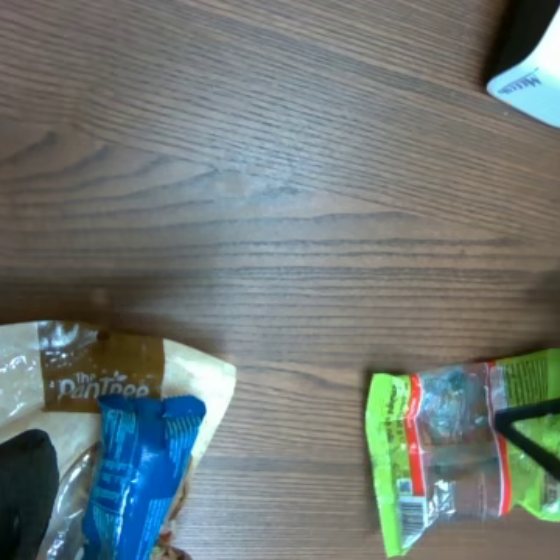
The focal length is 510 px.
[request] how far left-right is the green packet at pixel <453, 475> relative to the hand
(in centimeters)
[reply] Right: 10.9 cm
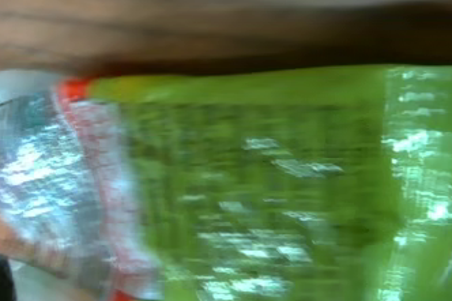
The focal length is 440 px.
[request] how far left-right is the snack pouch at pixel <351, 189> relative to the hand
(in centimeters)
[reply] Right: 2.5 cm
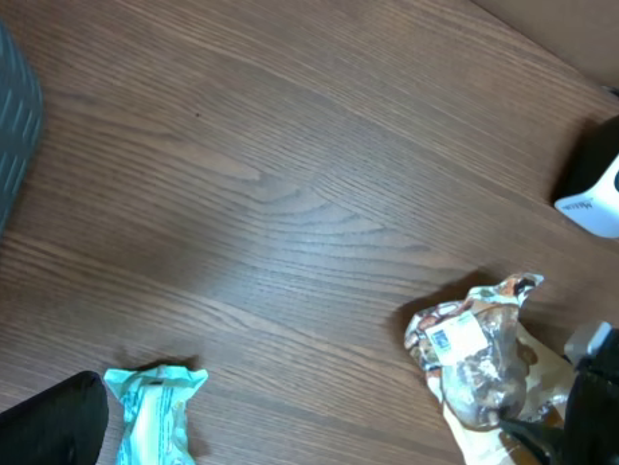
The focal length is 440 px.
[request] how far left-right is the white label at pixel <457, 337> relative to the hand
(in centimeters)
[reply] Right: 12.3 cm
